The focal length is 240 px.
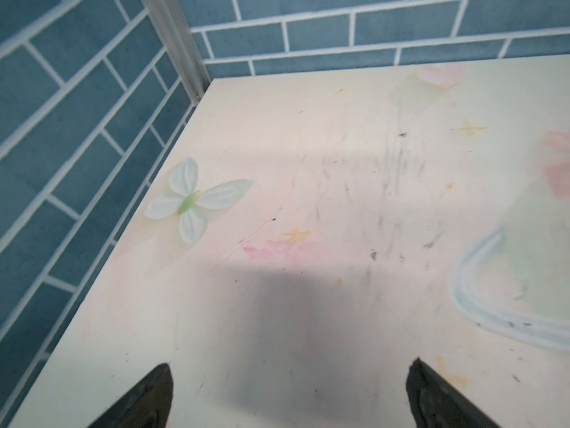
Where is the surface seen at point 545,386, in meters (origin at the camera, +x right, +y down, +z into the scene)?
(0.147, 0.090, 0.126)

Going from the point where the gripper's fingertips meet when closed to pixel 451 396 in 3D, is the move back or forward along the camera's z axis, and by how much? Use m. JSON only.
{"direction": "back", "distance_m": 0.024}

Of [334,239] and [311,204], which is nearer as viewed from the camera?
[334,239]

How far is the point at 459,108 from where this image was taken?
10.12 inches

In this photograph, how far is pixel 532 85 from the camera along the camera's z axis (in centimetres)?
25.9

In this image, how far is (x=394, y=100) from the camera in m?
0.285

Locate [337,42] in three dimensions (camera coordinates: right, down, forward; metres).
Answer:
(0.068, -0.205, 0.321)

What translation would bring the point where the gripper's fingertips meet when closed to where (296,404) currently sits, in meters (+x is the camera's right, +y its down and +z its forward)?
(0.005, 0.054, 0.050)

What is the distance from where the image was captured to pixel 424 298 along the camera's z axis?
16.2 centimetres

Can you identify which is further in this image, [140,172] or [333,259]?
[140,172]

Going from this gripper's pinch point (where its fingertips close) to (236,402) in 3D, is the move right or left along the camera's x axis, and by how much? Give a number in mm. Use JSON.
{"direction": "left", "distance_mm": 33}

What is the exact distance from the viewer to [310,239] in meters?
0.203

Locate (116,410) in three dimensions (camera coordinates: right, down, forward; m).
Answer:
(-0.050, 0.054, 0.069)

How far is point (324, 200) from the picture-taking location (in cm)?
22.3

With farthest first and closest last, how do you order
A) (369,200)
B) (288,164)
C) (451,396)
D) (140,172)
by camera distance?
1. (140,172)
2. (288,164)
3. (369,200)
4. (451,396)

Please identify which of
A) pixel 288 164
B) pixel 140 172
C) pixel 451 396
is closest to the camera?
pixel 451 396

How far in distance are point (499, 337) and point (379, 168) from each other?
150 mm

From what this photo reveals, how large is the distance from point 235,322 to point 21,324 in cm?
21.8

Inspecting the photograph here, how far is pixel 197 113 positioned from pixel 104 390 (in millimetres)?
308

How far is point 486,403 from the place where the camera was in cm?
12.6

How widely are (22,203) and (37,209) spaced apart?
1.2 cm

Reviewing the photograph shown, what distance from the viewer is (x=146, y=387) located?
78 mm

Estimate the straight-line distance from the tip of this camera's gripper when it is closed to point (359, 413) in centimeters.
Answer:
8.0

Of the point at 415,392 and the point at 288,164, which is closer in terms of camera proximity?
the point at 415,392

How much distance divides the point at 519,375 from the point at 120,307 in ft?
0.936

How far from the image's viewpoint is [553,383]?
0.413 ft

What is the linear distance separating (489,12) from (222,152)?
1.067ft
